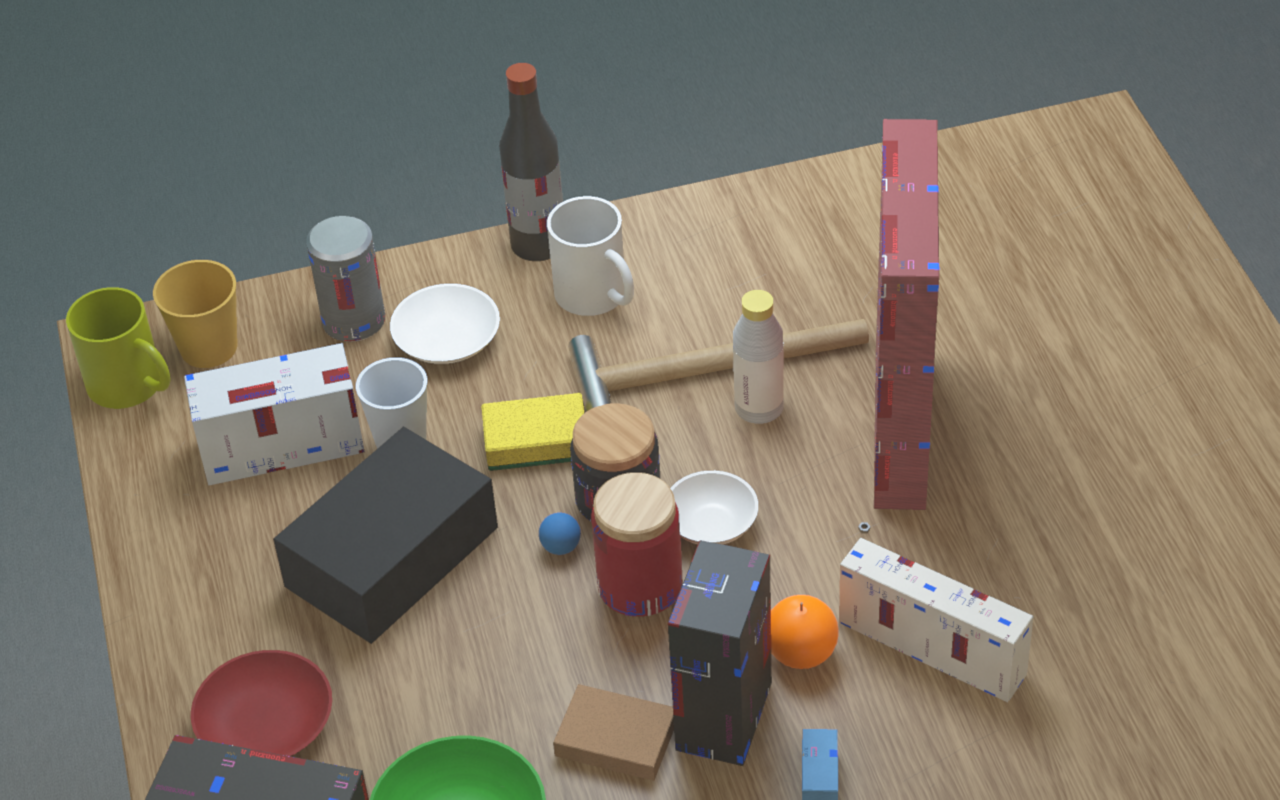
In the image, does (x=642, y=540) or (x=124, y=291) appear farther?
(x=124, y=291)

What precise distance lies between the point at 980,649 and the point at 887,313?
0.30m

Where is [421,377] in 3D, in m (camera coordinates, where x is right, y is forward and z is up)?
(-0.211, 2.387, 0.022)

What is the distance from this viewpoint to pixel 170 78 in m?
4.14

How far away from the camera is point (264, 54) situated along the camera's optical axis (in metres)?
4.17

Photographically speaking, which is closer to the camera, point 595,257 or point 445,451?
point 445,451

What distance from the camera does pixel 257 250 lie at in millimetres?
3837

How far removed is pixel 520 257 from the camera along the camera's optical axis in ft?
8.60

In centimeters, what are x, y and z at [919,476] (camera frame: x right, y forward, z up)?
(26.2, 231.9, -7.2)

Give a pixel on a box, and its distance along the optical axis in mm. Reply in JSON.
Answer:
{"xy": [615, 732], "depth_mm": 2165}

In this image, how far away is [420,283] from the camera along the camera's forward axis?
102.46 inches

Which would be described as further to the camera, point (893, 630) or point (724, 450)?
point (724, 450)

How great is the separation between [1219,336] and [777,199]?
0.49 m

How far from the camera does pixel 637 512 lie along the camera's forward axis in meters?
2.21

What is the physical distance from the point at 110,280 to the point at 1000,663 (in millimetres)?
2037

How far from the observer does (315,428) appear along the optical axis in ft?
7.87

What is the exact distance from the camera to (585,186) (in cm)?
390.6

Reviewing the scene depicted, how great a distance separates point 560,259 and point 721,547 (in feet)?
1.70
